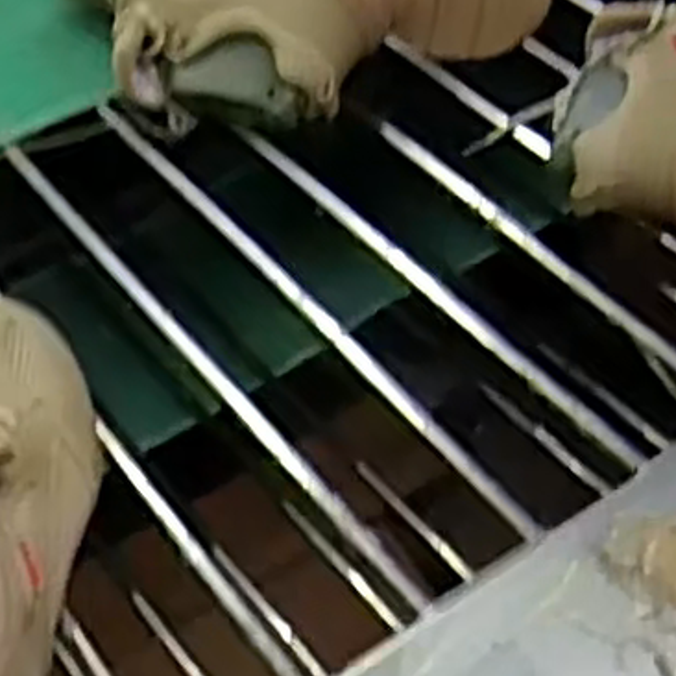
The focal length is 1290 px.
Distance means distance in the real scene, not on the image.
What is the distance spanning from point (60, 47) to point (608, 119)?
1.432 feet

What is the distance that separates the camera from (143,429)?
1.149 meters

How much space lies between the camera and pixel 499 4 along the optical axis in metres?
0.905

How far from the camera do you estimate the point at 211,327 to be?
4.107 ft

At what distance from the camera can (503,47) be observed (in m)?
0.922

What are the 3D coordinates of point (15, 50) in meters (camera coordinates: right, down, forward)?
(-0.239, -0.212, 0.997)

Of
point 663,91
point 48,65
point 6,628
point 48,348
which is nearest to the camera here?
point 6,628

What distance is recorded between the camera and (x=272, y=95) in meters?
0.875

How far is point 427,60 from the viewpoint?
0.975m

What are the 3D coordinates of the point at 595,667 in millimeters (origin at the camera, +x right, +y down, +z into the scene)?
(110, 141, 536)

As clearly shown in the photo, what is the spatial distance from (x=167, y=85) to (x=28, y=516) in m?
0.407

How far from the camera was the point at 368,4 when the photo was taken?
890mm

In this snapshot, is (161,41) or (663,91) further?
(161,41)

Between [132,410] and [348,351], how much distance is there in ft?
1.464

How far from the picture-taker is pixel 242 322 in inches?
48.04

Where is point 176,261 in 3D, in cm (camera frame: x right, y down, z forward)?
(-15.5, -7.3, 126.5)

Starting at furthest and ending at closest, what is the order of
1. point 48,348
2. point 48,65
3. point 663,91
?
point 48,65 → point 663,91 → point 48,348

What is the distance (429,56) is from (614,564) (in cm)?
50.8

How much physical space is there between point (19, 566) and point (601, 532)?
0.263 metres

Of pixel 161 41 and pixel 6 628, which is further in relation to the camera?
pixel 161 41

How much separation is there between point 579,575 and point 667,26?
400 millimetres

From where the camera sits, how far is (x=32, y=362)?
66.6cm

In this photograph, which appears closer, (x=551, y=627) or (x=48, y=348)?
(x=551, y=627)
